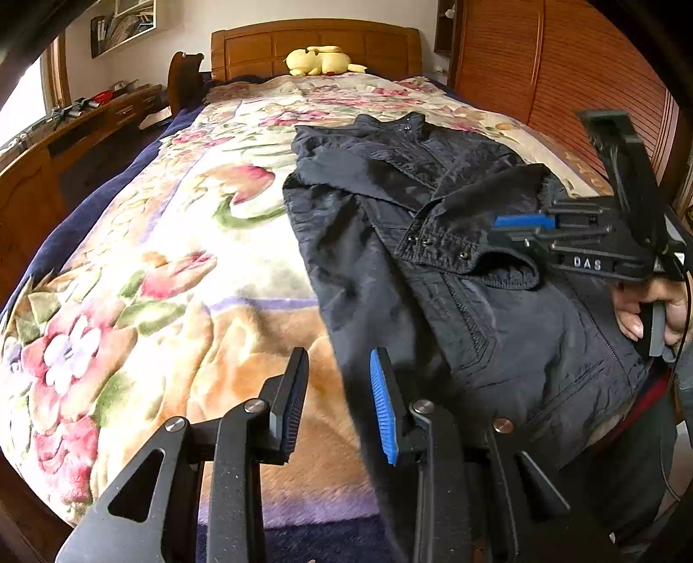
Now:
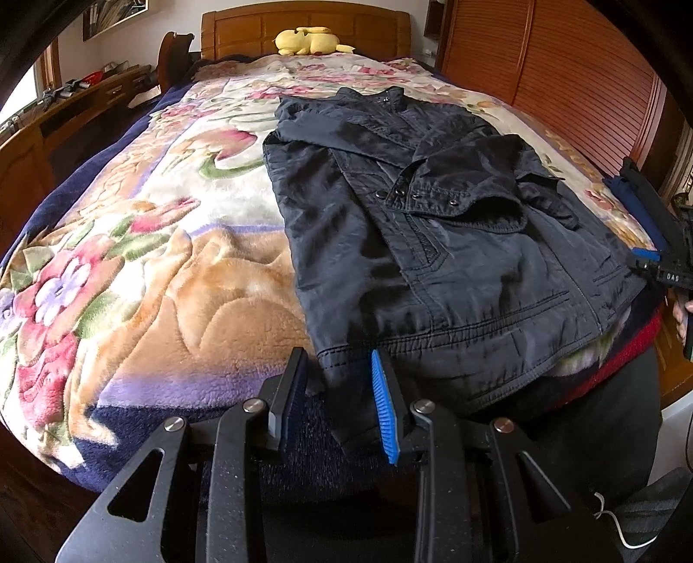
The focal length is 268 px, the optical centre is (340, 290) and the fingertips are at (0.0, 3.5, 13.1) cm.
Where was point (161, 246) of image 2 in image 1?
[177, 320]
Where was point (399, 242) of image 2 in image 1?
[444, 325]
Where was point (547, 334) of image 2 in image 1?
[582, 414]
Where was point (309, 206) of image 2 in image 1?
[345, 279]
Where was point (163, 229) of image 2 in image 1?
[178, 296]
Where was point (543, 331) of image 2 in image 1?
[579, 411]
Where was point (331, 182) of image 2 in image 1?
[364, 241]
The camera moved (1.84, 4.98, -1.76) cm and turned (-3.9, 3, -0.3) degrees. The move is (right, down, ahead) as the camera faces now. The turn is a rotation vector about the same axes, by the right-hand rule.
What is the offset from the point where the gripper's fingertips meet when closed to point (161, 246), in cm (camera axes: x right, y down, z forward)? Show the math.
In image 1: (177, 320)
Lens distortion: too large to triangulate
Depth by eye ≈ 19.3 cm
Right of the camera ≈ -15.6 cm
Down from the camera ≈ -3.8 cm
From the fingertips = (right, down, depth) - fingertips = (-15.6, -3.8, 19.3) - (0.0, 3.5, 13.1) = (-15.6, -7.3, 6.2) cm
Would closing now pinch that exact spot? no
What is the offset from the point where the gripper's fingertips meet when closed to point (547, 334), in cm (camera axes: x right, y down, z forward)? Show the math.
In image 1: (582, 414)
Lens distortion: too large to triangulate
Depth by eye ≈ 13.8 cm
Right of the camera ≈ 13.9 cm
Down from the camera ≈ 2.9 cm
From the fingertips = (right, down, depth) - fingertips = (13.9, 2.9, 13.8) - (0.0, 3.5, 13.1) = (13.9, -0.6, 0.7) cm
Would closing now pinch that exact spot? no
